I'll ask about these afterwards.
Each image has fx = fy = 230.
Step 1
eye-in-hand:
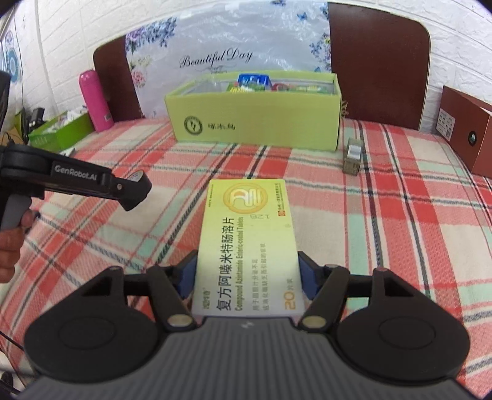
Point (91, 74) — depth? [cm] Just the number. 45.3
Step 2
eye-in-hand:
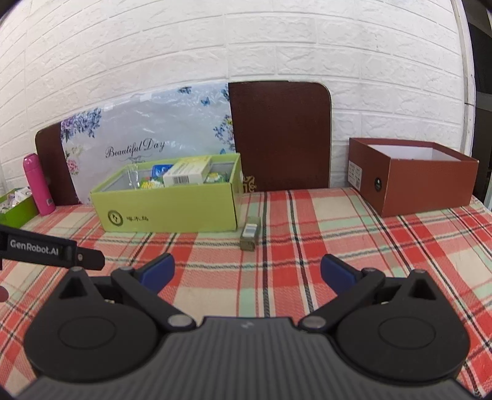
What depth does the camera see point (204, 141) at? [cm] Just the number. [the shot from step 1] 37.5
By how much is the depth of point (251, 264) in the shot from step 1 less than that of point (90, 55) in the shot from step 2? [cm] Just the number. 26.8
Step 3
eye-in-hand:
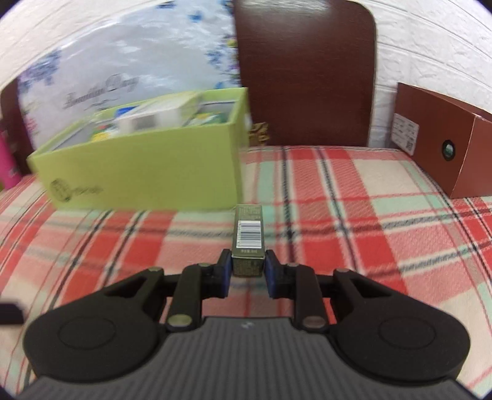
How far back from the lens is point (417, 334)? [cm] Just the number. 4.1
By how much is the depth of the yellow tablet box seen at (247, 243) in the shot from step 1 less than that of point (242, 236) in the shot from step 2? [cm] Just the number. 19.6
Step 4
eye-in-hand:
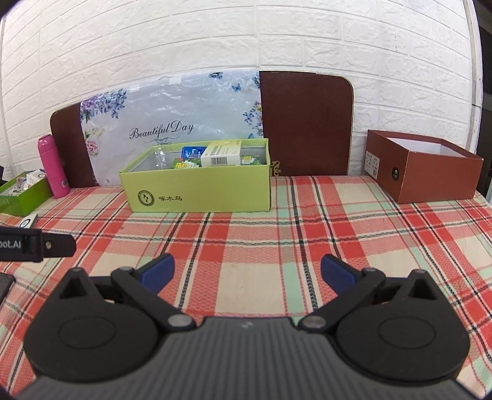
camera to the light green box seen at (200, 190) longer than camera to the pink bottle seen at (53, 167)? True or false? False.
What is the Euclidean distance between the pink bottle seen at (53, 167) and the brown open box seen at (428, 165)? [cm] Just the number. 92.9
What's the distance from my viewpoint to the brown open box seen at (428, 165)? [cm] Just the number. 33.4
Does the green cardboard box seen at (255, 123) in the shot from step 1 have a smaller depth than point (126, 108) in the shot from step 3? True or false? False.
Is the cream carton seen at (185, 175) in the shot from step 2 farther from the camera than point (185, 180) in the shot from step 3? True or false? True.
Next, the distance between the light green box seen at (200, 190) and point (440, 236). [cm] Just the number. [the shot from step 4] 43.9
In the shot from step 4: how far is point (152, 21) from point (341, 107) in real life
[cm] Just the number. 49.4
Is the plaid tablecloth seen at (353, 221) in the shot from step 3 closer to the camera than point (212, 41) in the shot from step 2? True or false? True.
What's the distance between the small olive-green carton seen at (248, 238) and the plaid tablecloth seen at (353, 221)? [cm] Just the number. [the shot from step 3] 11.5
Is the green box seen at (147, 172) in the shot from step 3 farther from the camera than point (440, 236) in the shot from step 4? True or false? False.
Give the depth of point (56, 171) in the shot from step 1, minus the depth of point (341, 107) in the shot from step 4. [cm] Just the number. -35.2
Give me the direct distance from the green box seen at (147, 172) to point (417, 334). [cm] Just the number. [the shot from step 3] 21.7
